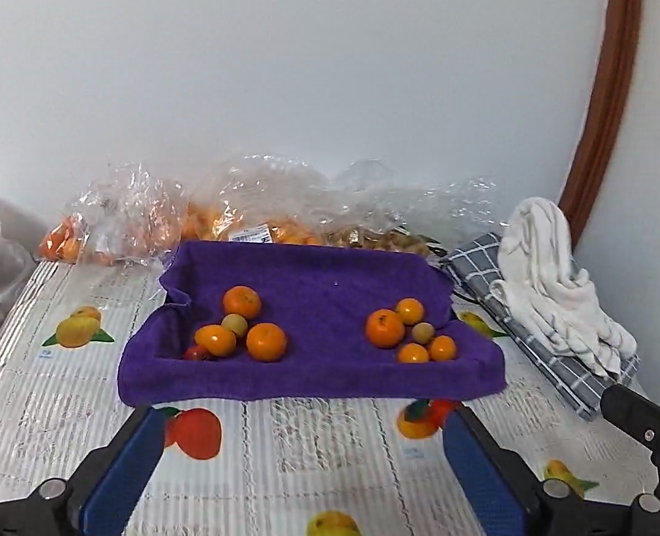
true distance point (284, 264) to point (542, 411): 372 mm
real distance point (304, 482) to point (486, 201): 463 mm
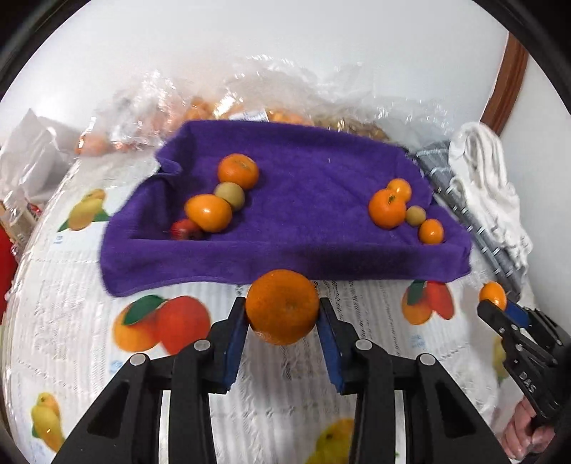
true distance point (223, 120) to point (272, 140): 74 mm
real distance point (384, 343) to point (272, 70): 390 mm
